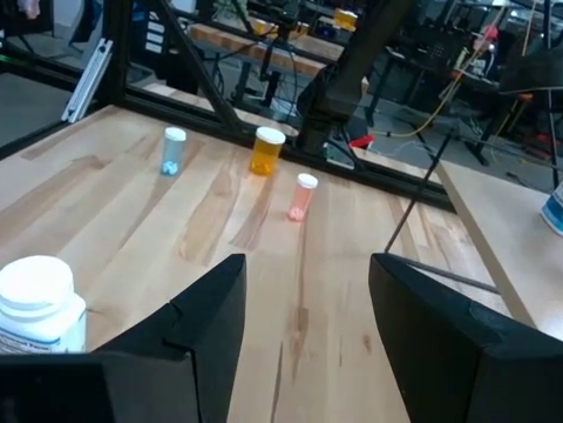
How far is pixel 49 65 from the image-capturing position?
0.687 metres

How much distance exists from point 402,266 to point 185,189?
44.7 centimetres

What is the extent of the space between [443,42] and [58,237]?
4082mm

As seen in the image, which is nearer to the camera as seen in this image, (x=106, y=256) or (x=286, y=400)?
(x=286, y=400)

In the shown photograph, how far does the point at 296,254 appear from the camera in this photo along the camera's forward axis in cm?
46.1

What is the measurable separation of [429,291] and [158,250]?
35.6 centimetres

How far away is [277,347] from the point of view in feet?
1.108

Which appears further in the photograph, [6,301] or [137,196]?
[137,196]

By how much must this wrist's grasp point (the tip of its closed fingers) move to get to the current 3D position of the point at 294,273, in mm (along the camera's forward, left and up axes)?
(323, -5, -51)

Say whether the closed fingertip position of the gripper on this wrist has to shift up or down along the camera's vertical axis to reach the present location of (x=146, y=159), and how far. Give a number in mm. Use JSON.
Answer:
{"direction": "up", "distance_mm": 94}

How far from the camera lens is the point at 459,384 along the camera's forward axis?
0.218ft

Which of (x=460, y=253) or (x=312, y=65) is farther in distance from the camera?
(x=312, y=65)

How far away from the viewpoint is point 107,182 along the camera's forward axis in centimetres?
47.7

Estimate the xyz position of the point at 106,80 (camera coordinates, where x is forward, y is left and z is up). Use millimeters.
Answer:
(658, 302, 225)

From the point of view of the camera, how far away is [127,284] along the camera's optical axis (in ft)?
1.146

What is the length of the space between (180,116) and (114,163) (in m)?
0.203

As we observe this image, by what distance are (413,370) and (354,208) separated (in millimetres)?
535

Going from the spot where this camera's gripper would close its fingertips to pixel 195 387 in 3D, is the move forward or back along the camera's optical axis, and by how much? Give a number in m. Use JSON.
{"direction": "back", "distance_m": 0.051}

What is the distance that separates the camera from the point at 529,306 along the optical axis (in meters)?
0.233

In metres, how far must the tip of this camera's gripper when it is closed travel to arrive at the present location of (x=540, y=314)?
0.192

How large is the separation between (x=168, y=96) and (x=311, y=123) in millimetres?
292

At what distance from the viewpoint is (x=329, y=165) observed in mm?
685

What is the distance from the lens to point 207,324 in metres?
0.066

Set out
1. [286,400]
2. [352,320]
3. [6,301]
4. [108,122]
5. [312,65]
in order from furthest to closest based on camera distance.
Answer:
1. [312,65]
2. [108,122]
3. [352,320]
4. [286,400]
5. [6,301]

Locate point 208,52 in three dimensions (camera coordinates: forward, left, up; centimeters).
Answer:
(177.0, 33.9, 73.4)

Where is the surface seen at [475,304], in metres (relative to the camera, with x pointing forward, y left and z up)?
(0.076, -0.039, -0.019)

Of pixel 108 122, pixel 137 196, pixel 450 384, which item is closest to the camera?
pixel 450 384
